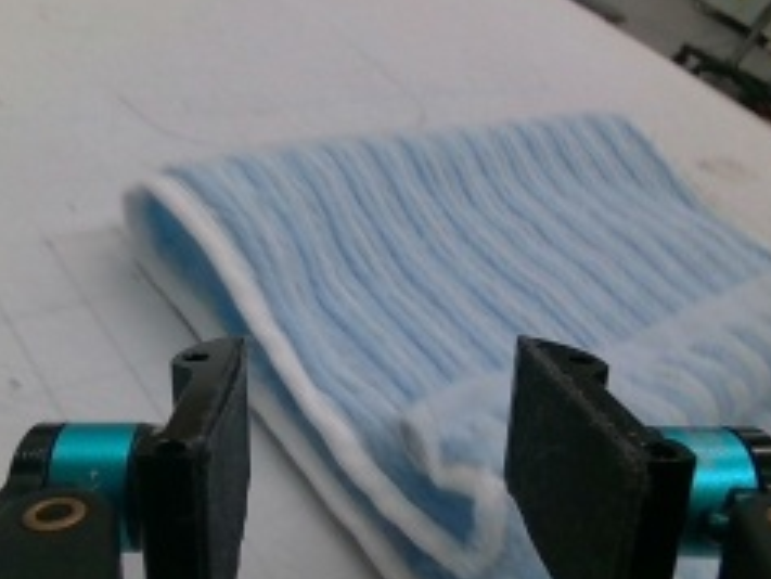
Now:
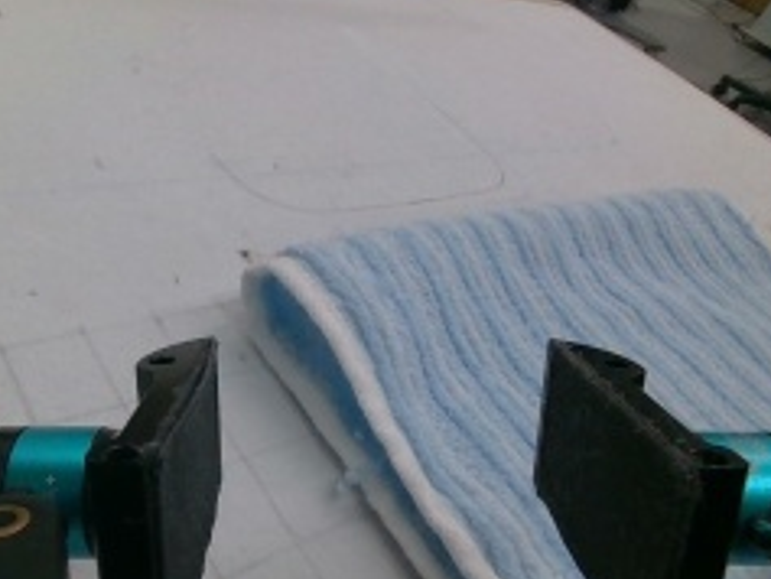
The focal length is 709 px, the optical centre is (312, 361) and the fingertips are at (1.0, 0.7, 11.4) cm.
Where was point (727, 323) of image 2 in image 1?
[625, 234]
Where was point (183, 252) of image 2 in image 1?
[82, 182]
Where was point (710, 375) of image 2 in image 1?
[608, 282]
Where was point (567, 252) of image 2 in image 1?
[468, 170]
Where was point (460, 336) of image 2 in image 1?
[350, 248]
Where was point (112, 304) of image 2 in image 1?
[2, 229]
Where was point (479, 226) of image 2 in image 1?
[374, 145]
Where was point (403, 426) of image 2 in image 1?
[285, 328]
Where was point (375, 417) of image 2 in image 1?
[253, 318]
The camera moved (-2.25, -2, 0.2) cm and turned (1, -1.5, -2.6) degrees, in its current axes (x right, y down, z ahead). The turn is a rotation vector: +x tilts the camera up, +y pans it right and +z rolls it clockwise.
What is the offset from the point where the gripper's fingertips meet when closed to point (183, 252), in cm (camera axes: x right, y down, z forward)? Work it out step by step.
Same point in image 1: (82, 182)
Lens distortion: small
Without the rotation = (82, 182) rotated by (-1, 1.5, 2.6) degrees = (111, 187)
Shift in x = 111 - 183 = -72 px
Pixels from centre = 111 - 312 = -201 px
Depth = (focal length × move right - pixels from centre × move ahead) / shift = (709 × (-2.25) - (-201) × 0.2) / (-72) = (-1595.25 - (-40.2)) / (-72) = -1555.05 / (-72) = 21.6 cm
Right of the camera = (x - centre x) × depth / focal length = (183 - 312) × 21.6 / 709 = -3.9 cm
Down from the camera = (y - centre y) × depth / focal length = (252 - 361) × 21.6 / 709 = -3.3 cm
Offset = (right, down, depth) - fingertips = (-3.9, -3.3, 21.6) - (1.0, 0.7, 11.4) = (-4.9, -4.0, 10.2) cm
Between the fingers? no
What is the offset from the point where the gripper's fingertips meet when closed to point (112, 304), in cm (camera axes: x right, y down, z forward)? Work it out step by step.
Same point in image 1: (2, 229)
Lens distortion: small
Without the rotation = (2, 229) rotated by (-1, 1.5, 2.6) degrees = (31, 230)
Shift in x = 31 - 112 = -81 px
Pixels from centre = 31 - 312 = -281 px
Depth = (focal length × move right - pixels from centre × move ahead) / shift = (709 × (-2.25) - (-281) × 0.2) / (-81) = (-1595.25 - (-56.2)) / (-81) = -1539.05 / (-81) = 19.0 cm
Right of the camera = (x - centre x) × depth / focal length = (112 - 312) × 19.0 / 709 = -5.4 cm
Down from the camera = (y - centre y) × depth / focal length = (304 - 361) × 19.0 / 709 = -1.5 cm
Offset = (right, down, depth) - fingertips = (-5.4, -1.5, 19.0) - (1.0, 0.7, 11.4) = (-6.4, -2.2, 7.6) cm
Between the fingers? no
